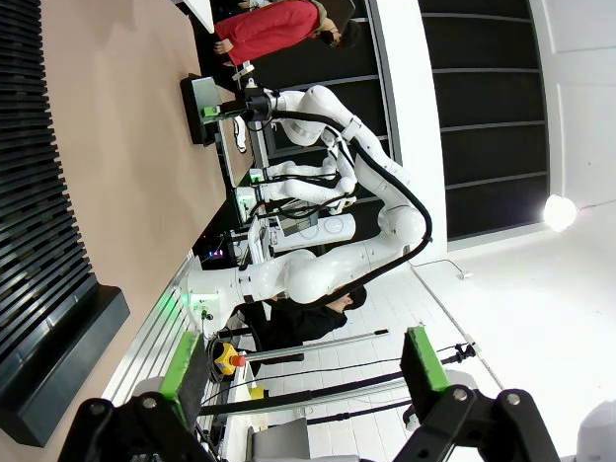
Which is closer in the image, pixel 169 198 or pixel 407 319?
pixel 169 198

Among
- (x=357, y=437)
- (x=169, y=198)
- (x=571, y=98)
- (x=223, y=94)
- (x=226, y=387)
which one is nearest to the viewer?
(x=169, y=198)

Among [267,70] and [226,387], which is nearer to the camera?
[226,387]

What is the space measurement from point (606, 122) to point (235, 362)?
534.4 centimetres

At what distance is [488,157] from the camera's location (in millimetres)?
4955

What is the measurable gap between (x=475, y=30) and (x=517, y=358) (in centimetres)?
443.1

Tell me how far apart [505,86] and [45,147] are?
5834 millimetres

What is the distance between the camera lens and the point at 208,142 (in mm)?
885

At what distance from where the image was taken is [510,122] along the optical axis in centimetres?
478.6

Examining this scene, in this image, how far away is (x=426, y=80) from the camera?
4.332 metres

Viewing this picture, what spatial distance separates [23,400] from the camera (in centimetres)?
14.5

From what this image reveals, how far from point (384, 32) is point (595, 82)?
309.5 centimetres

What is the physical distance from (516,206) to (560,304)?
7.280ft

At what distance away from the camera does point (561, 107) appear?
438.1 cm

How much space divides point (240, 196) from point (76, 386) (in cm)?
189.7

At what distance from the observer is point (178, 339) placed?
2.777ft

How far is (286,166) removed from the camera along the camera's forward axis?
2.788 m

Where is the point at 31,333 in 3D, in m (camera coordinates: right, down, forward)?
(-0.193, 0.070, 0.188)

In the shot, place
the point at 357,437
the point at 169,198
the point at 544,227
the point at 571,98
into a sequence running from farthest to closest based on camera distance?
the point at 544,227
the point at 571,98
the point at 357,437
the point at 169,198

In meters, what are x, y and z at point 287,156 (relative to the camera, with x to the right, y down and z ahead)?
(-0.282, -1.041, 4.922)

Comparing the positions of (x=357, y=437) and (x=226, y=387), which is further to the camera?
(x=357, y=437)

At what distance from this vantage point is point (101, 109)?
387 mm

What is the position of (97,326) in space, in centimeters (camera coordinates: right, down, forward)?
(-17.1, 7.7, 24.8)
